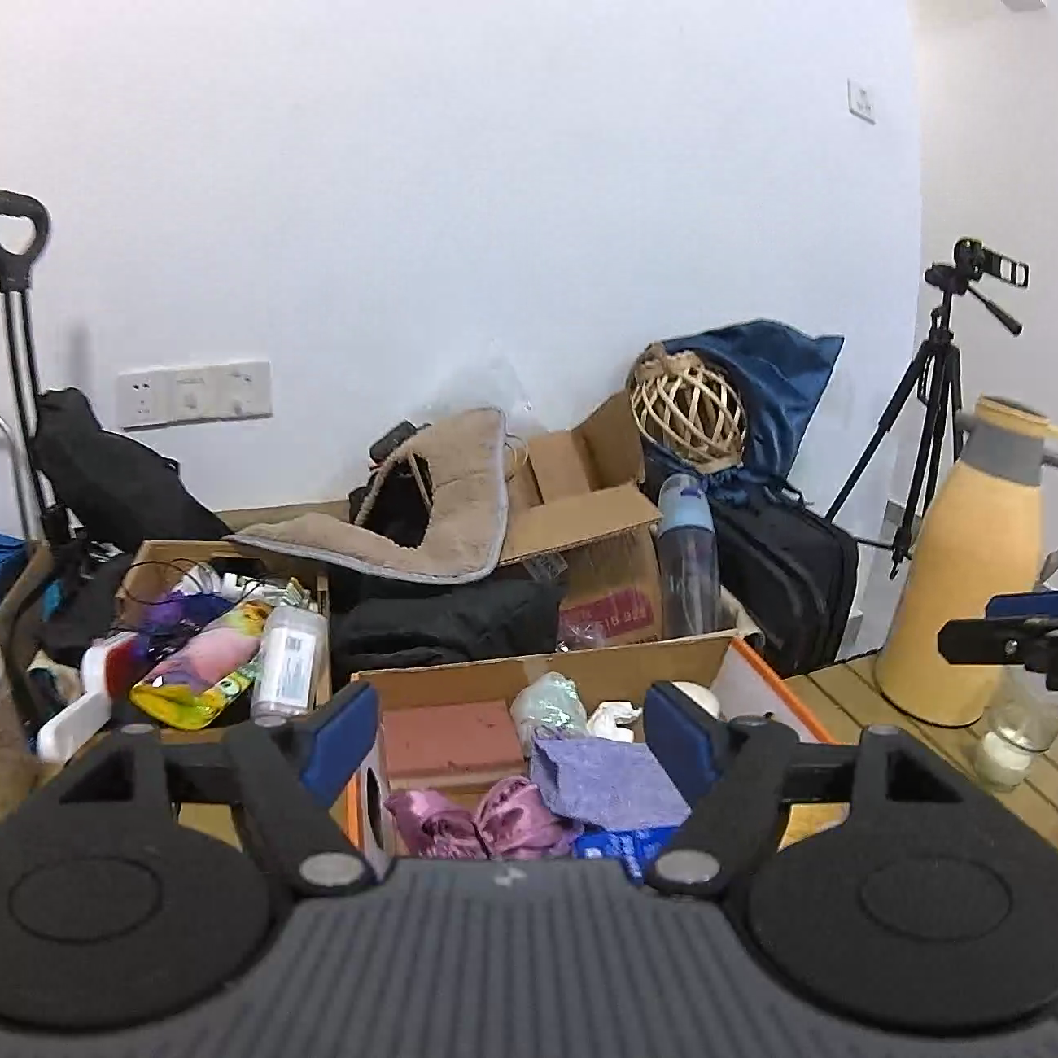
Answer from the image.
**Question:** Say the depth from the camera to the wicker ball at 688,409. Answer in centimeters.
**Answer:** 88.9

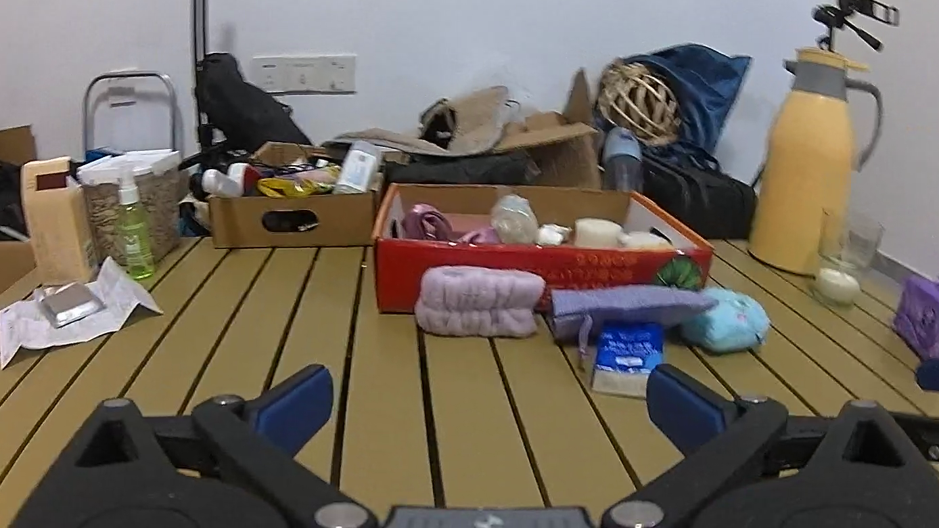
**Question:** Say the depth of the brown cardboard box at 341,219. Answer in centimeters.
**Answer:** 59.4

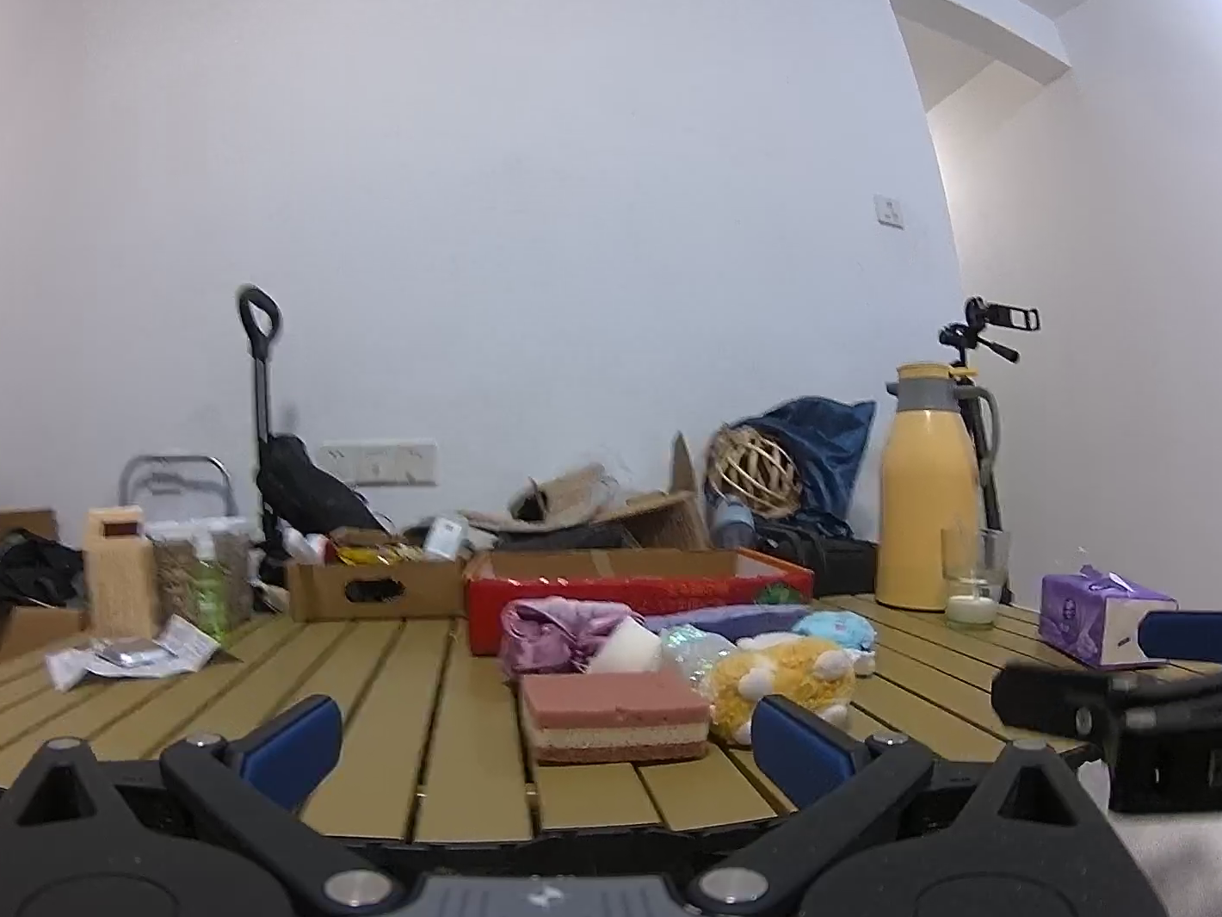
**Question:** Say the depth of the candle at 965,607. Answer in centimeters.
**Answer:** 58.6

